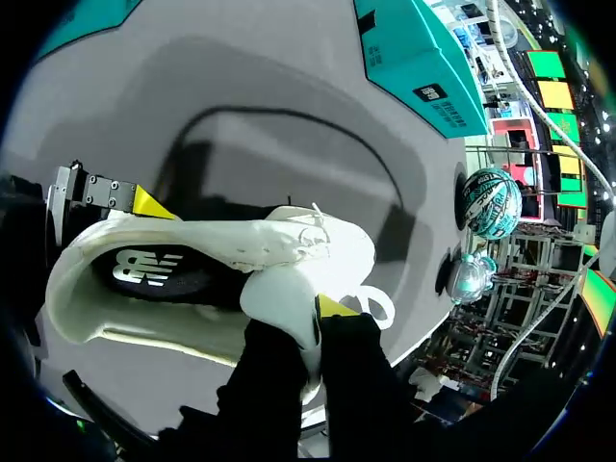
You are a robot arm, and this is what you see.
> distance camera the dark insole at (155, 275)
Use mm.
114 mm
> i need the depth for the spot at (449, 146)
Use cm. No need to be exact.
48 cm
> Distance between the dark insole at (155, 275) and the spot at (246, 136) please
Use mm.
156 mm
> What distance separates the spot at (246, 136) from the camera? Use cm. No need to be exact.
19 cm
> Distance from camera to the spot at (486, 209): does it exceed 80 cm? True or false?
false
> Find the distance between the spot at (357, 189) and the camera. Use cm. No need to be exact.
28 cm
